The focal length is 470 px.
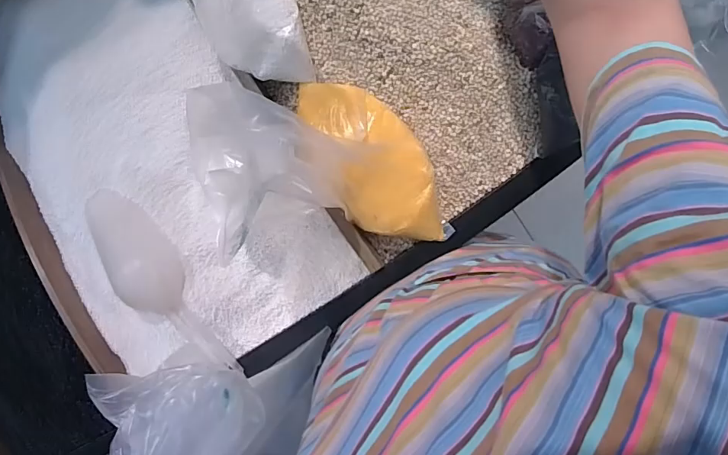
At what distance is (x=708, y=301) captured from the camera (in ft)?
0.478

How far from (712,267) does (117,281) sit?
56.5cm

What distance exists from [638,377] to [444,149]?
1.247ft

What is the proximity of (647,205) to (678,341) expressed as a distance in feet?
0.218

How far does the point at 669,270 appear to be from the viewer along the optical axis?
0.167 metres

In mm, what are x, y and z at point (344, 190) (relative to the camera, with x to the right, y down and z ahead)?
(-20, -38, 481)

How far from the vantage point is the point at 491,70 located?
0.471m

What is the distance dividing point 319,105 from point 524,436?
406mm

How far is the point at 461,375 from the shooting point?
248 mm

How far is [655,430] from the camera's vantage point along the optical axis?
0.142m

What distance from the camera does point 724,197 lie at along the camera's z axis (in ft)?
0.529

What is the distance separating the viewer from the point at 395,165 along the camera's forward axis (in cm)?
47.5

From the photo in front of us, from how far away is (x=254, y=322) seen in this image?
560mm

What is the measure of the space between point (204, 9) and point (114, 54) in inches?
8.41

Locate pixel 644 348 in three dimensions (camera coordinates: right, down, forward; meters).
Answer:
(0.111, 0.052, 0.160)

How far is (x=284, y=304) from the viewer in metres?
0.555

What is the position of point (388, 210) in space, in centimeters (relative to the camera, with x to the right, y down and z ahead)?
(2.5, -1.8, 48.4)

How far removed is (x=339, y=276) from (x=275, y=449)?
0.701 ft
